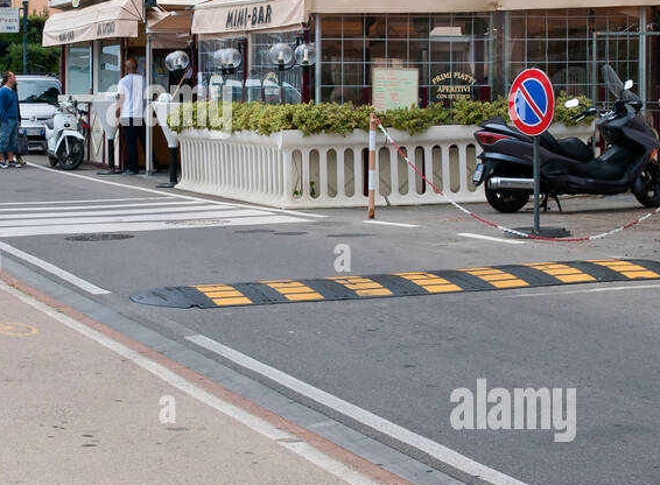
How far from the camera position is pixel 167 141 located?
24629 mm

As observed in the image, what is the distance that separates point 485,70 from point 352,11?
2.35 metres

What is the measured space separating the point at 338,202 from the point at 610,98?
4813mm

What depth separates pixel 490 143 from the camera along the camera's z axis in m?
17.1

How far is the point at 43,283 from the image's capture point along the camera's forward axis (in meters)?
12.6

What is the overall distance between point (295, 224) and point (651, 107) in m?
6.87

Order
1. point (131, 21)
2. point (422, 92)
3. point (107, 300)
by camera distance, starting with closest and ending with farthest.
1. point (107, 300)
2. point (422, 92)
3. point (131, 21)

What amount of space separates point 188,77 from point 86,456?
1858cm

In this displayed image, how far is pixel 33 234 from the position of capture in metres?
16.2

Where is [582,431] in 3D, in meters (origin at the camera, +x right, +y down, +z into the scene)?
(1.20, 0.90, 7.41)

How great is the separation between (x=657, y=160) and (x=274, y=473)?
13205mm

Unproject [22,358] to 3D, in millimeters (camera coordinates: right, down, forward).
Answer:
(-1890, 720, 9144)

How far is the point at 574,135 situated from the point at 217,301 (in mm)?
9278

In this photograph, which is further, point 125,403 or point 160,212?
point 160,212

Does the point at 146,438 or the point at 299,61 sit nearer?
the point at 146,438

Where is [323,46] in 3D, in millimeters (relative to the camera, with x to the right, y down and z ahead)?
(-85, -2663, 20307)

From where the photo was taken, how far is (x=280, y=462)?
6756mm

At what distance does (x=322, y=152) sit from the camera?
18.9 m

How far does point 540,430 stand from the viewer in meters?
7.46

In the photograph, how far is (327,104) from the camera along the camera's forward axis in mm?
19336

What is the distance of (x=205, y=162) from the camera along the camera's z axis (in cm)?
2196

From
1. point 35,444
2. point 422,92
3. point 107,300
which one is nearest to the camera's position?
point 35,444

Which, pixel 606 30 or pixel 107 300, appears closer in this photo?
pixel 107 300
